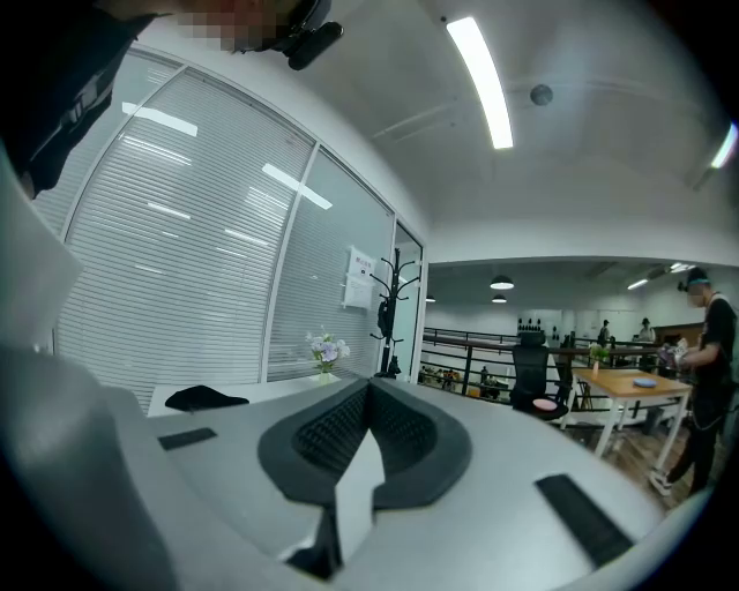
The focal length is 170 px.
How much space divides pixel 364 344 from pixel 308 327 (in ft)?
1.915

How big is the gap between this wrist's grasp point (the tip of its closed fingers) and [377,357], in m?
1.607

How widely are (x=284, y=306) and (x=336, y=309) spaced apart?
39.2 cm

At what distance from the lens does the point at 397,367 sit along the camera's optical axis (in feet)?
3.878

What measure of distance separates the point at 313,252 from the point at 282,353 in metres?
0.653

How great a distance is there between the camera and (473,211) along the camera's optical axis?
2.335m

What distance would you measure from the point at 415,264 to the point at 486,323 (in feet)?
16.065

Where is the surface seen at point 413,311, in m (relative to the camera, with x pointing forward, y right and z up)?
(2.361, 0.623, -0.264)

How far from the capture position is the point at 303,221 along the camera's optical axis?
1.009m

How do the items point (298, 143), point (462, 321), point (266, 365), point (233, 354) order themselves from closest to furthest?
point (233, 354) → point (266, 365) → point (298, 143) → point (462, 321)

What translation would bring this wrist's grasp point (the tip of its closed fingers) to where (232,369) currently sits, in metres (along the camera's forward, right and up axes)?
(0.582, -0.670, -0.334)

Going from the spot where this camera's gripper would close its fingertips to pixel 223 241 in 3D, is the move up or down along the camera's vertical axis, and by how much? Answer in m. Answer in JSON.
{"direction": "up", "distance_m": 0.296}

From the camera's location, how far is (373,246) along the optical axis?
1558 millimetres

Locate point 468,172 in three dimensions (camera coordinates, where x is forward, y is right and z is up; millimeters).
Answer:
(2254, 1600, 1936)

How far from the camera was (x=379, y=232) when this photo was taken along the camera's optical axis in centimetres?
162.6

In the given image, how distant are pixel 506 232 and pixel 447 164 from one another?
4.522 feet

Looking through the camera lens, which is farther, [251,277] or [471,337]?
[471,337]

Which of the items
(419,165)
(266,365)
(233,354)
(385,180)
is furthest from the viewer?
(419,165)

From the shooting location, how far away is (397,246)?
201.2 centimetres

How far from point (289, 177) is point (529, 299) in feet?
23.152

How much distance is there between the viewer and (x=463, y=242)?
7.817 ft

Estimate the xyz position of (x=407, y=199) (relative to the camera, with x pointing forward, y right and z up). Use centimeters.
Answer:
(209.5, 49.7, 122.4)

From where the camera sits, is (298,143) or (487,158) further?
(487,158)

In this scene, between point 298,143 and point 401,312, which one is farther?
point 401,312

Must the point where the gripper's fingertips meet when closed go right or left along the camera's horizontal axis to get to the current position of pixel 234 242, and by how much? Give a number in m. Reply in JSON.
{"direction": "left", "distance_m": 0.656}

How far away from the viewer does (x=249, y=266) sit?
0.779m

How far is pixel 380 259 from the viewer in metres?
1.635
